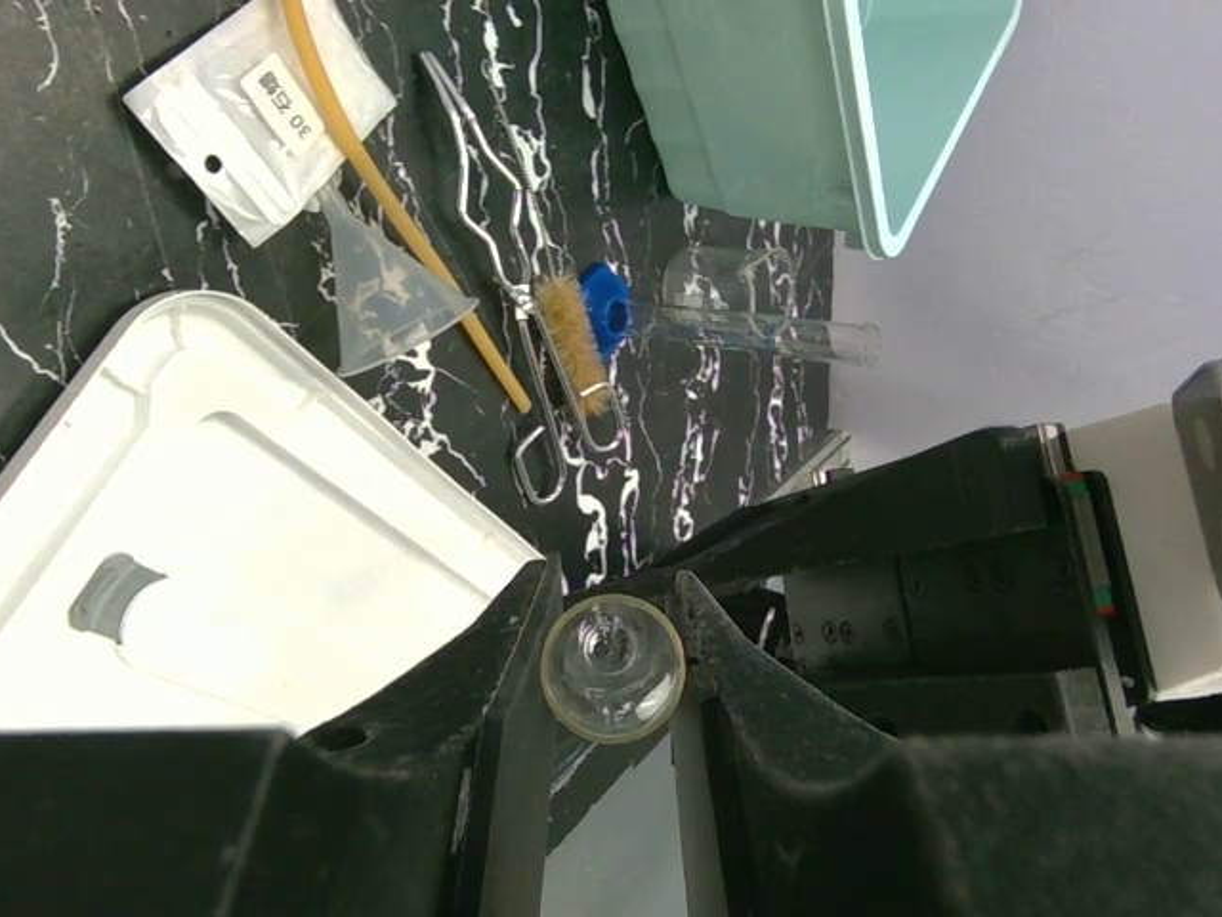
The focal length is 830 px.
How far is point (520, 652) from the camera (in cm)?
9.5
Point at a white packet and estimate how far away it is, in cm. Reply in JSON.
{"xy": [224, 106], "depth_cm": 27.3}
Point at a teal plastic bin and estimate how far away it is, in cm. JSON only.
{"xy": [808, 96], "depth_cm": 39.3}
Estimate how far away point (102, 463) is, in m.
0.271
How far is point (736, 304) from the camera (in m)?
0.597
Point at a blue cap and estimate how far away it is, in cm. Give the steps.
Pixel: (606, 291)
Edge pixels: (600, 261), (618, 347)
Apparent size = sqrt((618 - 600)^2 + (347 - 261)^2) = 88 px
Real size ≈ 5.0 cm
Depth = focal length * real size / apparent size = 830 * 5.0 / 88 = 47.2 cm
